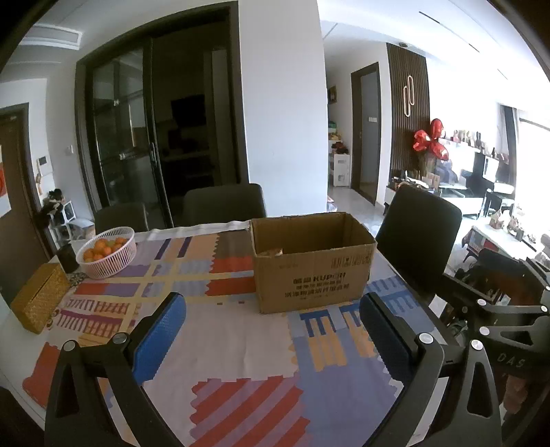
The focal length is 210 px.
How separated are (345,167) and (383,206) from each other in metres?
1.228

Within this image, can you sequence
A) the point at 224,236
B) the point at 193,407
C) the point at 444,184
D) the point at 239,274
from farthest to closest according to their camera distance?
the point at 444,184, the point at 224,236, the point at 239,274, the point at 193,407

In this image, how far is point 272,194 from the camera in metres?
1.560

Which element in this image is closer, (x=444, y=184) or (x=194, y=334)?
(x=194, y=334)

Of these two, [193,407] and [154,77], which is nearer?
[193,407]

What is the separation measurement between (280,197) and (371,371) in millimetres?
1402

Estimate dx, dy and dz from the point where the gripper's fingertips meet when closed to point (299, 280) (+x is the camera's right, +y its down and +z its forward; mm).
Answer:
(48, 48, 243)

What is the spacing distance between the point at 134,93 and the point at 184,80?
433 mm

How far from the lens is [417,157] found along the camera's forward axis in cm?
215.6

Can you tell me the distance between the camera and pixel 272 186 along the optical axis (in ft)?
5.024

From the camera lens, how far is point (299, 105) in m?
1.260

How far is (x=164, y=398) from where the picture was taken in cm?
23.8

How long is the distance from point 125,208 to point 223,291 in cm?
71.9

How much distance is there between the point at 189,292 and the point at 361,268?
15.61 inches

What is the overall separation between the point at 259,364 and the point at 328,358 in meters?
0.120

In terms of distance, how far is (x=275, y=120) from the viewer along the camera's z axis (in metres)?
1.303

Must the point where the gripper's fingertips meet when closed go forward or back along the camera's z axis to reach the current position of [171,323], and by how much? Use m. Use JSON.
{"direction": "back", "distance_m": 0.038}

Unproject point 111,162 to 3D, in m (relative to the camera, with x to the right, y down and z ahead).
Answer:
(-1.429, -0.639, 1.400)

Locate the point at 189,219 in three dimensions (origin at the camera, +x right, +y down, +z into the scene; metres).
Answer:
(-0.373, -0.063, 0.900)

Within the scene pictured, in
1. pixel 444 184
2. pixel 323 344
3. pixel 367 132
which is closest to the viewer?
pixel 323 344

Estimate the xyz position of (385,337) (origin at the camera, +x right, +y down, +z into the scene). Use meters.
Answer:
(0.052, 0.048, 0.079)

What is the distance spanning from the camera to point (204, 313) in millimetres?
419

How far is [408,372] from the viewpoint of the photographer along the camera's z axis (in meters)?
0.056

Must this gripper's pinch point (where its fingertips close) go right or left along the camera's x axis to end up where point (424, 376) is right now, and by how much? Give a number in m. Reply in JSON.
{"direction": "right", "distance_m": 0.052}

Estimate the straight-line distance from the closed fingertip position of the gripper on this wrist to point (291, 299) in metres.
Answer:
0.286

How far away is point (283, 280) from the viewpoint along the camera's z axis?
0.369 m
